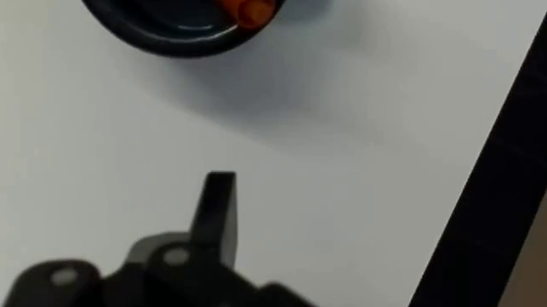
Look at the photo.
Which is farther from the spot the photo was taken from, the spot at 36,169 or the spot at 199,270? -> spot at 36,169
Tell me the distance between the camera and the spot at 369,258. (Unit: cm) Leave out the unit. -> 39.7
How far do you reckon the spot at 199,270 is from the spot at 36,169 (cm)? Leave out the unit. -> 29.0
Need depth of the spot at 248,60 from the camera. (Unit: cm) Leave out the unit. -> 36.9
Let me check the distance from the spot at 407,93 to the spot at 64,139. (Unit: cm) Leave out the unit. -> 20.7
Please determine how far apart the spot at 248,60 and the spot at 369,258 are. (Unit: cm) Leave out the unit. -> 14.5
